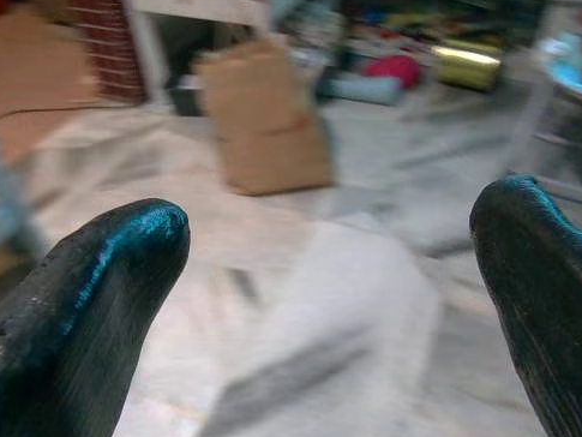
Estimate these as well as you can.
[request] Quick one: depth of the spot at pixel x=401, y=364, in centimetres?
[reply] 89.6 centimetres.
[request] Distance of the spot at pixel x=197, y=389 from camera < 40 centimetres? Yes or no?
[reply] No.
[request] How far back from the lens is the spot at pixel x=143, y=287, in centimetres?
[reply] 8.4 centimetres.
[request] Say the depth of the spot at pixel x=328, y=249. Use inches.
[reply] 42.8 inches.
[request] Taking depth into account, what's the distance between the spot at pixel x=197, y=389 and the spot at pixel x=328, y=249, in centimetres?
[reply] 40.0 centimetres.
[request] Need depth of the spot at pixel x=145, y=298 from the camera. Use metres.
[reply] 0.086 metres.
